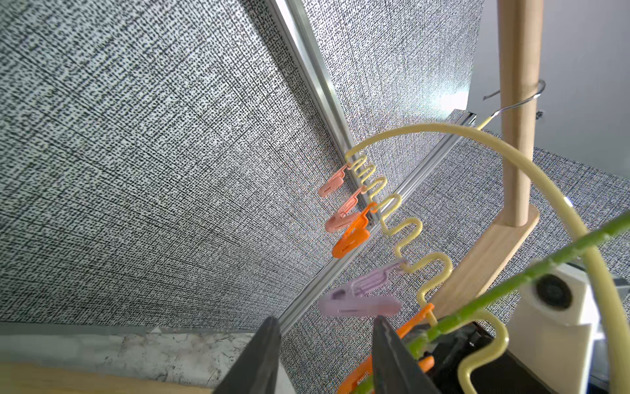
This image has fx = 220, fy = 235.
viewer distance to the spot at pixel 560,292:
13.5 centimetres
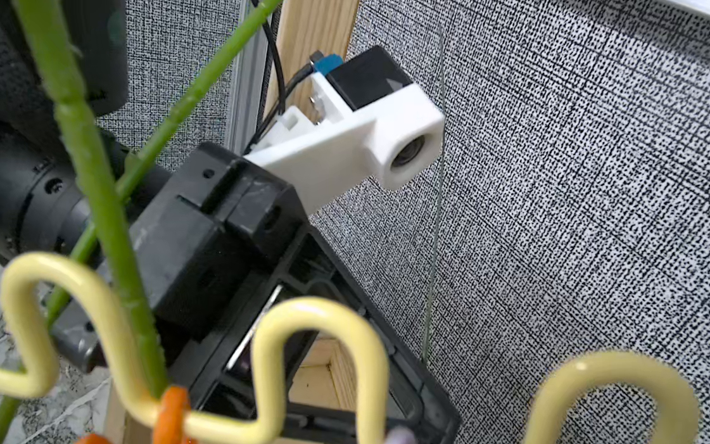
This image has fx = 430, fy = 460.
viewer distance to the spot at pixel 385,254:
55.0 centimetres
